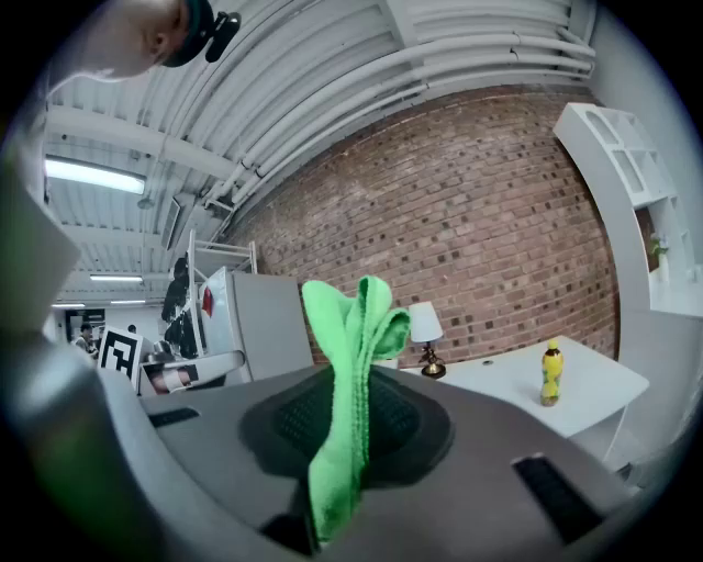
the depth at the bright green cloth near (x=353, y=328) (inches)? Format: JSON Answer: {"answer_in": 4.0}
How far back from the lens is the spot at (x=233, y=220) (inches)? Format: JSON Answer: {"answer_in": 76.5}
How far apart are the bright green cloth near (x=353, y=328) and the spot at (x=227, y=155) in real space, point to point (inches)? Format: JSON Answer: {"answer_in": 89.0}
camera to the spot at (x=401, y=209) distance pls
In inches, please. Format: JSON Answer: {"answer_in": 38.0}
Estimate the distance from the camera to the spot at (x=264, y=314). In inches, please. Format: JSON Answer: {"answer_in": 35.7}
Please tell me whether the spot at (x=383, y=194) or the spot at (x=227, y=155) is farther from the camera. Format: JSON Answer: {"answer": "spot at (x=227, y=155)"}
